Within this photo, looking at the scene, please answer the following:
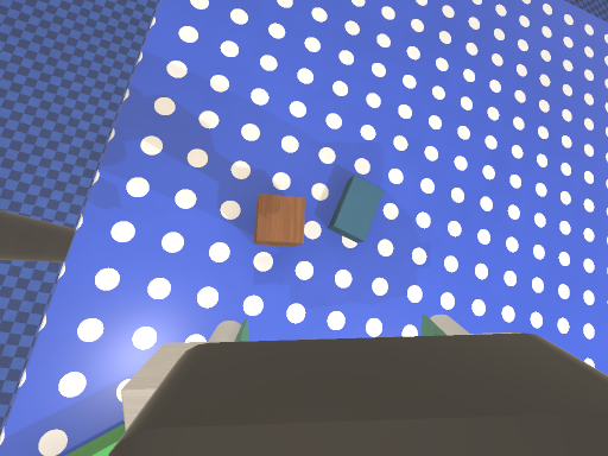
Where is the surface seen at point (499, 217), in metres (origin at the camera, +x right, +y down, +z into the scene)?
(0.206, -0.011, 0.295)

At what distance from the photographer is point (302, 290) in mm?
235

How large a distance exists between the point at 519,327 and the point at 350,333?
181 millimetres

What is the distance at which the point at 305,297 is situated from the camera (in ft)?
0.770

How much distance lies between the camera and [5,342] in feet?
2.844

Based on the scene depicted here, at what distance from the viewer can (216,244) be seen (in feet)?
0.735

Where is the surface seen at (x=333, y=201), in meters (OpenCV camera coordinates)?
(0.026, -0.024, 0.253)

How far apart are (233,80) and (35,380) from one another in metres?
0.266

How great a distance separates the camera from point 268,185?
241 mm

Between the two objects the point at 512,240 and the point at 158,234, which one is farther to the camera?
the point at 512,240

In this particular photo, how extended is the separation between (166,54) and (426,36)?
0.882 ft

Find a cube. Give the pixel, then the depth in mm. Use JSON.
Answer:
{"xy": [279, 220], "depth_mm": 204}

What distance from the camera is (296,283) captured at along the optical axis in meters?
0.235

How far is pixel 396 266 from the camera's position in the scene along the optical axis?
0.848 feet

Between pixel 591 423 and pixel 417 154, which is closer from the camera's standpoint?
pixel 591 423

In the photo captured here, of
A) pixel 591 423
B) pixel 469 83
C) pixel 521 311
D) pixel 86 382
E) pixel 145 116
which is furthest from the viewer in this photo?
pixel 469 83

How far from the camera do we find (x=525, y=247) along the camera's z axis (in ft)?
0.975

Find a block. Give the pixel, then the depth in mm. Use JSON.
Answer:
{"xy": [355, 209], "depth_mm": 239}

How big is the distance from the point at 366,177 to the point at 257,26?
0.174 m
